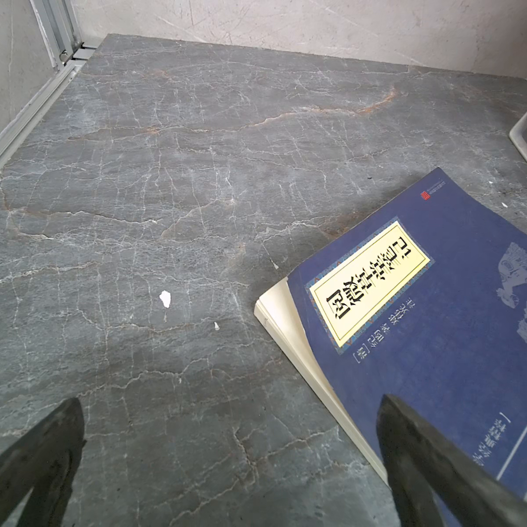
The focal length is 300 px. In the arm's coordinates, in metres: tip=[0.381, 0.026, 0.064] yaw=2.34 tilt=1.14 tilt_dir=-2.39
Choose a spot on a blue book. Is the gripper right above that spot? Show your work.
Blue book: pixel (432, 310)
Going straight down, the gripper lands at: (225, 446)
Offset right in the image ~ 0.114 m
Offset up in the image ~ 0.058 m
Image right, in the arm's axes = (cos(yaw), sin(yaw)) = (cos(2.34), sin(2.34)) = (-0.696, 0.718)
Image up, in the arm's axes = (-sin(yaw), cos(yaw)) = (-0.718, -0.696)
Move = offset right * image right + offset up * image up = 0.114 * (-0.696, 0.718) + 0.058 * (-0.718, -0.696) = (-0.121, 0.041) m
Target = tip + move = (0.381, 0.026) + (-0.121, 0.041) = (0.260, 0.067) m
Length of the move = sqrt((-0.121)**2 + 0.041**2) = 0.128 m
Lined up (within 0.02 m)? 0.128 >= 0.02, so no
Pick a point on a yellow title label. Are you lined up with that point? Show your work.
Yellow title label: pixel (353, 291)
Going straight down, the gripper lands at: (225, 446)
Offset right in the image ~ 0.067 m
Offset up in the image ~ 0.062 m
Image right, in the arm's axes = (cos(yaw), sin(yaw)) = (cos(2.34), sin(2.34)) = (-0.696, 0.718)
Image up, in the arm's axes = (-sin(yaw), cos(yaw)) = (-0.718, -0.696)
Move = offset right * image right + offset up * image up = 0.067 * (-0.696, 0.718) + 0.062 * (-0.718, -0.696) = (-0.091, 0.005) m
Target = tip + move = (0.381, 0.026) + (-0.091, 0.005) = (0.290, 0.031) m
Length of the move = sqrt((-0.091)**2 + 0.005**2) = 0.091 m
Lined up (within 0.02 m)? 0.091 >= 0.02, so no
